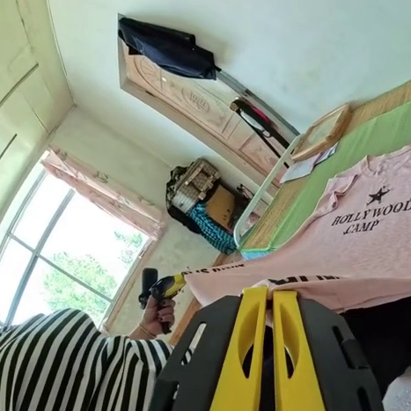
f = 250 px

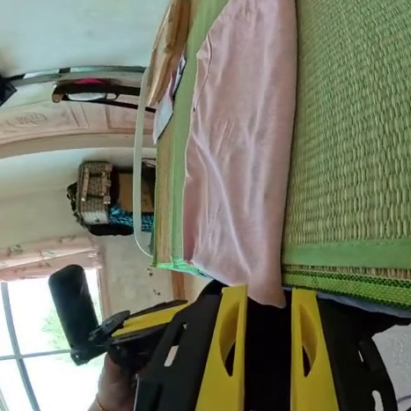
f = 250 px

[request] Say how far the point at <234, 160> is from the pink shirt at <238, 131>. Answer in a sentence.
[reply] Measured in 3D, the distance from the point at <234, 160> to the pink shirt at <238, 131> is 0.04 meters.
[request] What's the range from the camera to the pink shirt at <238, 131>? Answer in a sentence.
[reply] The depth of the pink shirt at <238, 131> is 0.31 meters.
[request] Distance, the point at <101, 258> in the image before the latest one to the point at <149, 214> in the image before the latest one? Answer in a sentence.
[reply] distance from the point at <101, 258> in the image before the latest one to the point at <149, 214> in the image before the latest one is roughly 1.05 meters
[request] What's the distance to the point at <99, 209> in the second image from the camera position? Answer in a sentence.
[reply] In camera coordinates, the point at <99, 209> in the second image has a depth of 2.77 meters.
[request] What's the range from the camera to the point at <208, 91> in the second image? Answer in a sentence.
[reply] The distance from the camera to the point at <208, 91> in the second image is 0.47 meters.
